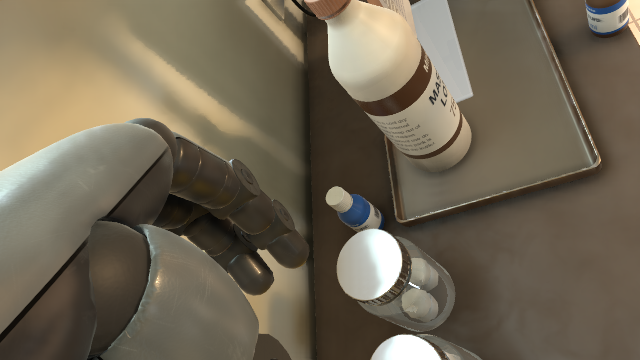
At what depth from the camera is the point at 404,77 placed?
0.375 meters

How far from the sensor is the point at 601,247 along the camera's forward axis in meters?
0.385

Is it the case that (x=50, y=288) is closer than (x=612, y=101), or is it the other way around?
(x=50, y=288)

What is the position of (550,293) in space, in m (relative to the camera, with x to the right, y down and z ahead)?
(0.201, 0.099, 0.392)

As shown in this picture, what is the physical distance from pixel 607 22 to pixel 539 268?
0.824 ft

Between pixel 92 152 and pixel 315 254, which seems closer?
pixel 92 152

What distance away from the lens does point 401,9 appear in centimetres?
55.6

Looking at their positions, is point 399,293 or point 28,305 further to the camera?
point 399,293

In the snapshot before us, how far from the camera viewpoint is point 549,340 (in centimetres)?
37.7

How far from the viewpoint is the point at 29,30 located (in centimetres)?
33.1

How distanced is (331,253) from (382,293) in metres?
0.190

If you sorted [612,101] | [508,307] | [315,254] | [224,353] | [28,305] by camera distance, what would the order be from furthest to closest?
1. [315,254]
2. [612,101]
3. [508,307]
4. [224,353]
5. [28,305]

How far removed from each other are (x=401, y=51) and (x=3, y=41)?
0.949 feet

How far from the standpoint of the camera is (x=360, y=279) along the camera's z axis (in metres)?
0.367

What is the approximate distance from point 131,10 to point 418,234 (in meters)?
0.366

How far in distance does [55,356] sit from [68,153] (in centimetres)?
4.6

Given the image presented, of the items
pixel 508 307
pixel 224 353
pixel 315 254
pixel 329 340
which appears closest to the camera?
pixel 224 353

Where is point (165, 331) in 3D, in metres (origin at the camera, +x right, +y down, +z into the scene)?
(-0.028, 0.027, 0.081)

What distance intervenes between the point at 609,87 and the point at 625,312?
216 millimetres

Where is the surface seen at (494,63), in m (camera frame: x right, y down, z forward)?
(0.202, -0.135, 0.520)

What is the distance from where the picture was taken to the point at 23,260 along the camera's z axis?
6.4 centimetres

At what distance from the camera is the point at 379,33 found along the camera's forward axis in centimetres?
35.3

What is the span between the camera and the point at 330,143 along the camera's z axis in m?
0.617
